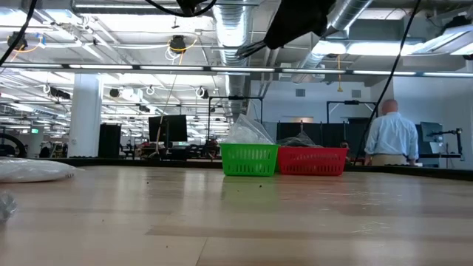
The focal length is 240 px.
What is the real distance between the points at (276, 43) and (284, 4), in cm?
5.0
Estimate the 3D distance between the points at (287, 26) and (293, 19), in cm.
1.0
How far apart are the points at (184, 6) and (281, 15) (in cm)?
13.9
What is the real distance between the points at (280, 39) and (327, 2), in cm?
8.1
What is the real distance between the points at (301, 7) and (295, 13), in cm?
0.9
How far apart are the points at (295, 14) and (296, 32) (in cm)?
3.1
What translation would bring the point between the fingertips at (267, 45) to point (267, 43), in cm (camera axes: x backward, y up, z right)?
0.9, 0.0, 0.0
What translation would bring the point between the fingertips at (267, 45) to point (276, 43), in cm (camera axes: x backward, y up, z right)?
0.0, 0.3, 1.3
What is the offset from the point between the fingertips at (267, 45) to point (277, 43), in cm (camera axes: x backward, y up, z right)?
0.1, 0.2, 1.5
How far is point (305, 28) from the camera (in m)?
0.335
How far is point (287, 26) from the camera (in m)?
0.315
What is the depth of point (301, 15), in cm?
30.3
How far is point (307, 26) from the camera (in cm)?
33.3
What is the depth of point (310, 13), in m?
0.299
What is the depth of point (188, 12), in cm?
36.4
